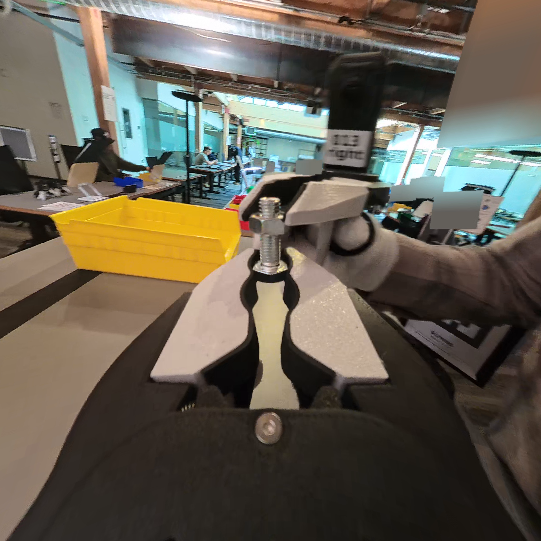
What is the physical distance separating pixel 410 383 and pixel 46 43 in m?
7.751

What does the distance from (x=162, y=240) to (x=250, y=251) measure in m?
0.321

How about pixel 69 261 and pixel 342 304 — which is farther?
pixel 69 261

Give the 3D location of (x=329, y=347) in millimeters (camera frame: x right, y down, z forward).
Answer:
(19, 24, 71)

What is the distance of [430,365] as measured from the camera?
0.309 meters

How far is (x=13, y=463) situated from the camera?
0.590 feet

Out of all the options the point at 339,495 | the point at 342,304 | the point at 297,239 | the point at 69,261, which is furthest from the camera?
the point at 69,261

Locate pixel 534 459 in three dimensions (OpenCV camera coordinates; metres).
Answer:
(0.231, 0.165, 0.199)

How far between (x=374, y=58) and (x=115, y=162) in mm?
3802

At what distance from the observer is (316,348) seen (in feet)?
0.230

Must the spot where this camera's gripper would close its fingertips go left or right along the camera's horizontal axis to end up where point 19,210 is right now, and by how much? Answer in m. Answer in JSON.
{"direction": "left", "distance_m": 1.946}

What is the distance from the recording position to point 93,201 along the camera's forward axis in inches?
85.68

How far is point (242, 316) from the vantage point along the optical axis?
0.082 metres

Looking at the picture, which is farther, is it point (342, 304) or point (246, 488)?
point (342, 304)

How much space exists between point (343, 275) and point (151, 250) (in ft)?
1.108

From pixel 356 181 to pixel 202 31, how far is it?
4.673 m

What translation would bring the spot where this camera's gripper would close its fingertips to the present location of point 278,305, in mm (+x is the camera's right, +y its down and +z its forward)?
(14, 75, 275)

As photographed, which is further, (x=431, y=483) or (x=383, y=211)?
(x=383, y=211)

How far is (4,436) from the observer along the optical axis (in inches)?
7.64

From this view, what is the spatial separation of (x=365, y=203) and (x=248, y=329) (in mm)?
106

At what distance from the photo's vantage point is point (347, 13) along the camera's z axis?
9.974ft

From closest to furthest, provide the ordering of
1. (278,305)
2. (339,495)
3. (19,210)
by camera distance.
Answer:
(339,495), (278,305), (19,210)

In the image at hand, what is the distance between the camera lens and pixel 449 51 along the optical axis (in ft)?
9.416

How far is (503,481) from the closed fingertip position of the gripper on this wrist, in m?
0.315

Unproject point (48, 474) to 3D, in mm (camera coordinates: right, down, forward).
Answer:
(-174, 160, 177)

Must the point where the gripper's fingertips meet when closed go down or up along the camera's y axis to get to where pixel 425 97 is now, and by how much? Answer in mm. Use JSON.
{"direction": "up", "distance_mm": 2734}

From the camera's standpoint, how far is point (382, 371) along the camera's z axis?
64 mm
